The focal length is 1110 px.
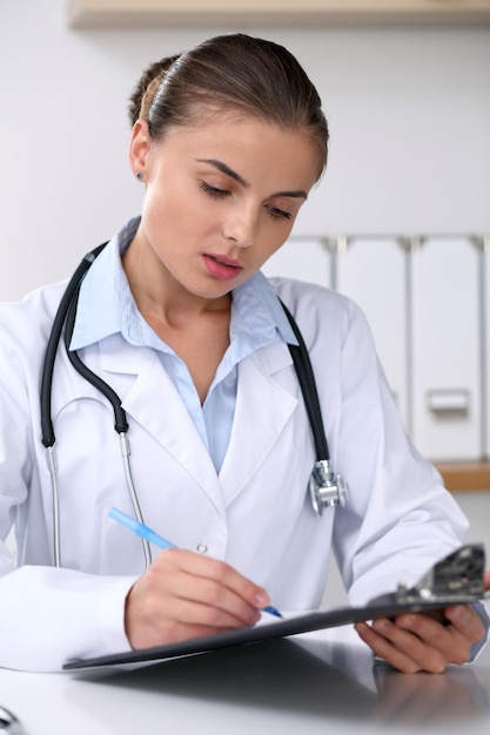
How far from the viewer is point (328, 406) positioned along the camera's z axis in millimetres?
1500

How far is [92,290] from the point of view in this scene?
144 centimetres

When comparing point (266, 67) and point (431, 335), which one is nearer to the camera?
point (266, 67)

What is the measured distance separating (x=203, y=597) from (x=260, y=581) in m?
0.48

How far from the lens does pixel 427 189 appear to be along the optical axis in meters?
2.69

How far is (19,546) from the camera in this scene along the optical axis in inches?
55.8

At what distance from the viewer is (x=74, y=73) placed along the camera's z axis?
2594 millimetres

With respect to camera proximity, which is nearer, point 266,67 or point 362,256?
point 266,67

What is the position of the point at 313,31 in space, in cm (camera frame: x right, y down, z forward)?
(16, -80, 264)

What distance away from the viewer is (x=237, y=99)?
1282mm

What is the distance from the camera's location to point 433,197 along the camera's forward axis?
2693 mm

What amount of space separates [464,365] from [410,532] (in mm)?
1167

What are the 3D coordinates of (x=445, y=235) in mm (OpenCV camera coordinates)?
(470, -309, 2596)

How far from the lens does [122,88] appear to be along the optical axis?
2.61 m

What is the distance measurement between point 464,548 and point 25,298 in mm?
763

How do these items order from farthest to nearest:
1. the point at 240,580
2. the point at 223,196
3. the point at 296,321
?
1. the point at 296,321
2. the point at 223,196
3. the point at 240,580

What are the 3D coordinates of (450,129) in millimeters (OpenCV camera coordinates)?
(500, -578, 2697)

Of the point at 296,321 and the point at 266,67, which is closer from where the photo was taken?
the point at 266,67

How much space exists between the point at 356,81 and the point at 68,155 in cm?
71

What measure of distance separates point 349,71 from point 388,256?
20.2 inches

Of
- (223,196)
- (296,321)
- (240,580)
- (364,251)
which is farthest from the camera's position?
(364,251)

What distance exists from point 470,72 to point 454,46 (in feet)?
0.24

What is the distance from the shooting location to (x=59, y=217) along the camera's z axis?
2.62 meters
